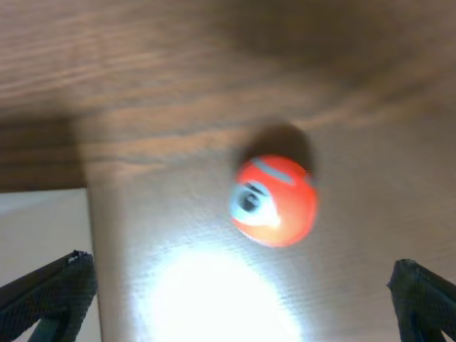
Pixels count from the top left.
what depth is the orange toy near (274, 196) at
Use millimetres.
Around 189 millimetres
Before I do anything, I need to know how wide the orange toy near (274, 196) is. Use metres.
Around 0.053 metres
